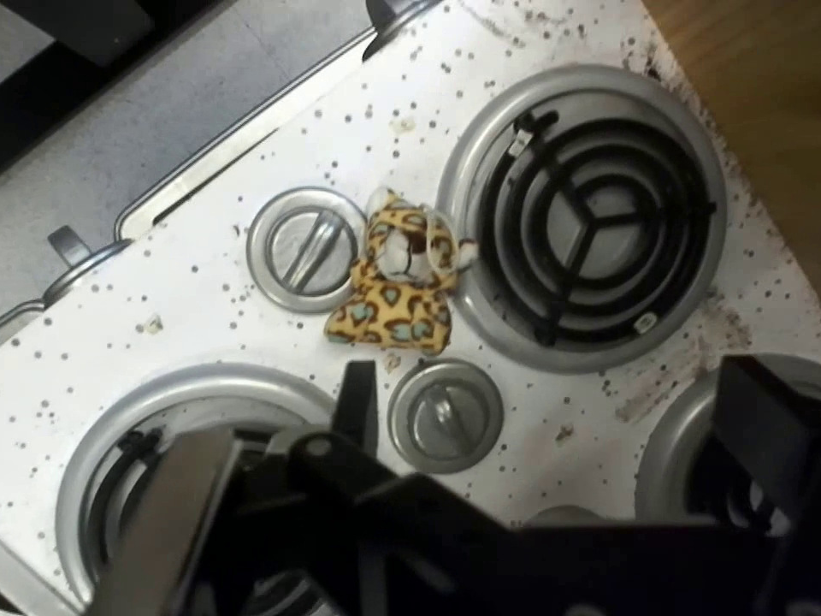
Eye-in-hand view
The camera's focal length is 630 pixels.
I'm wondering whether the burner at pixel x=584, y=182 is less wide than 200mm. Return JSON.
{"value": true}
